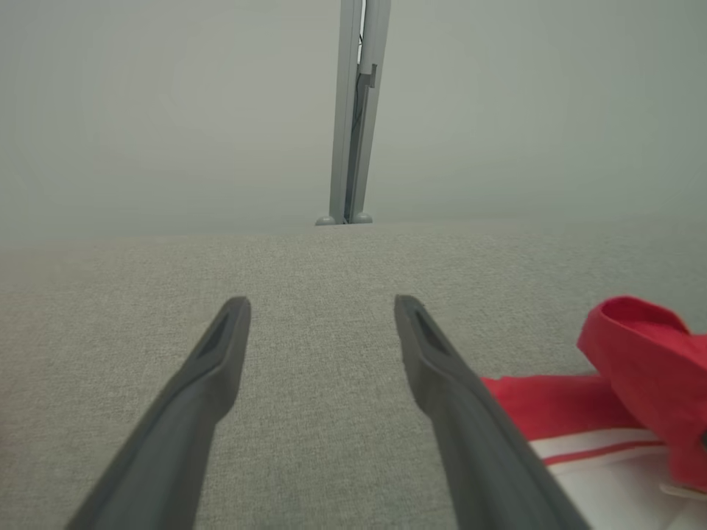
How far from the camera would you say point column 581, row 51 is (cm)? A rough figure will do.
Approx. 64 centimeters
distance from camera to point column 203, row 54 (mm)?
Approx. 516 millimeters
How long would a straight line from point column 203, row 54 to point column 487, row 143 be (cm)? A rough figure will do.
Approx. 51 centimeters
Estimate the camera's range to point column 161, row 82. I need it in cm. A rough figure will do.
Approx. 52 centimeters
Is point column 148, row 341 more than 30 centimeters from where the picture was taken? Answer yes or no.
No
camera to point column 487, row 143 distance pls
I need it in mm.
Approx. 699 millimeters
